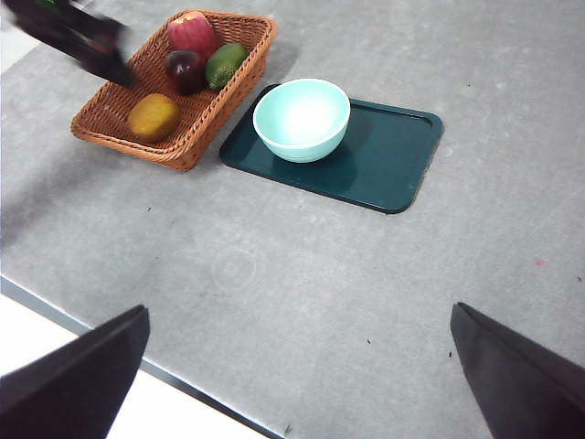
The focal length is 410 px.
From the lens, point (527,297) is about 396 mm away.
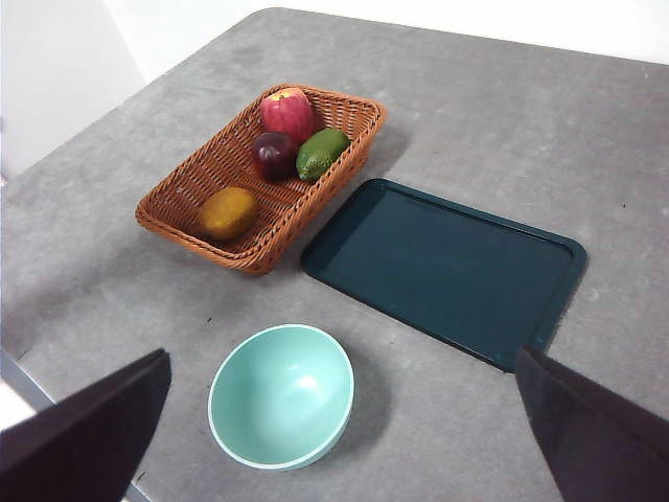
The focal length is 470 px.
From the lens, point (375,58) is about 789 mm away.
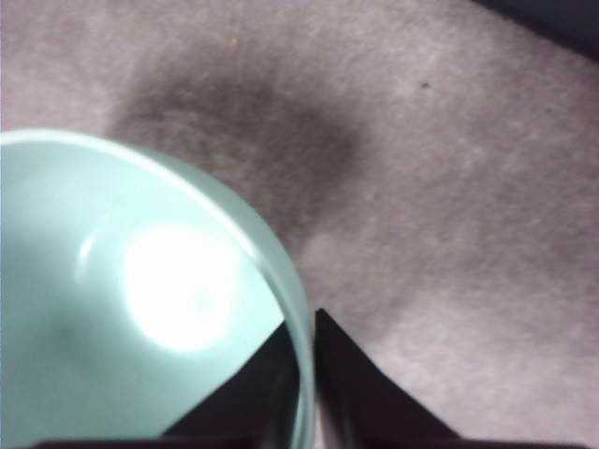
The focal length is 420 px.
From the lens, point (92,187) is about 123 mm away.
